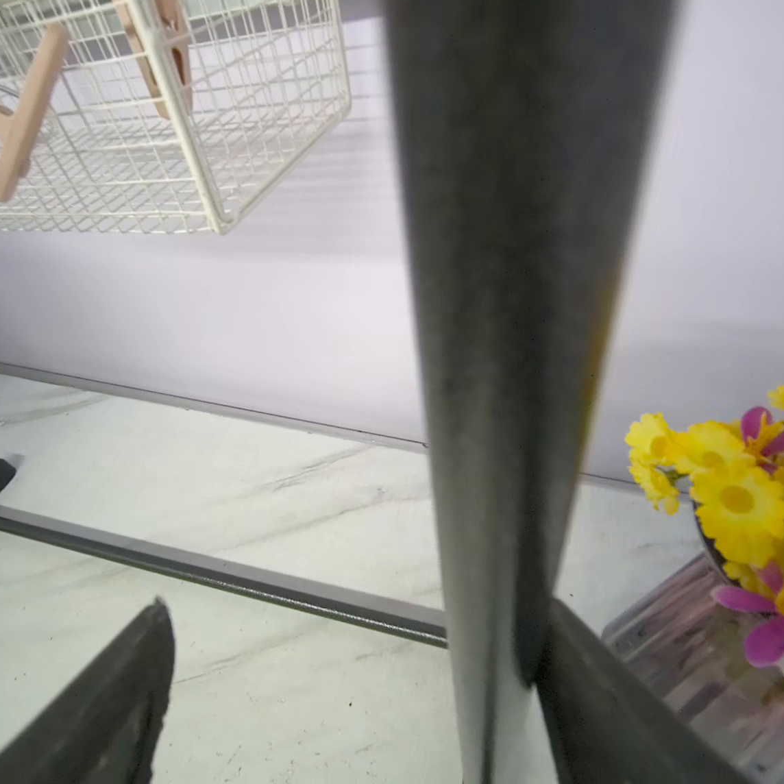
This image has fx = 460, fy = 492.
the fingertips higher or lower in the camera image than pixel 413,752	higher
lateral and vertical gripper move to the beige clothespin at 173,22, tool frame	59 millimetres to the left, 114 millimetres up
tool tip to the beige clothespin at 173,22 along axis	120 millimetres
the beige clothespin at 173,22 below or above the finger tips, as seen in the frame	above
